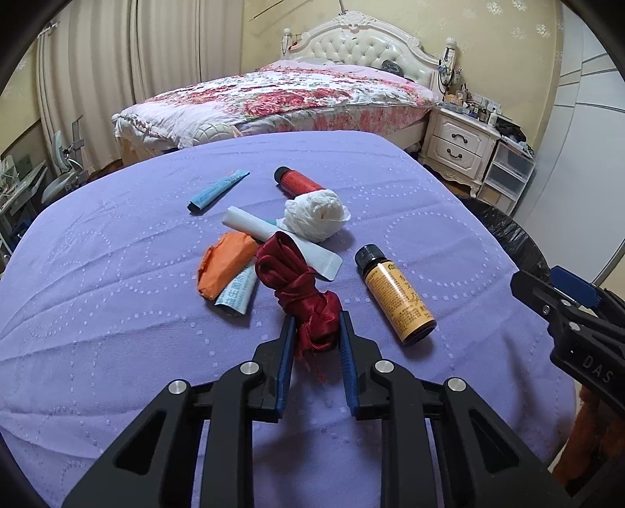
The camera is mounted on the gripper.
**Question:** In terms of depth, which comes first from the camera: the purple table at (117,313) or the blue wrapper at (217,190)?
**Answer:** purple table

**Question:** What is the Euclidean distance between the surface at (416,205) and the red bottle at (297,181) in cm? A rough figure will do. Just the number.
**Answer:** 12

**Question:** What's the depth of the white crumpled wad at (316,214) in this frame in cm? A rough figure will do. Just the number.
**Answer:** 17

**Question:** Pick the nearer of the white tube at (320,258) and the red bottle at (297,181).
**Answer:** white tube

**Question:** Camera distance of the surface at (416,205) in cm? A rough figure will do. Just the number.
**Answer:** 23

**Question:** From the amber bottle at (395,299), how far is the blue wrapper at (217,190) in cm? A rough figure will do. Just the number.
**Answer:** 20

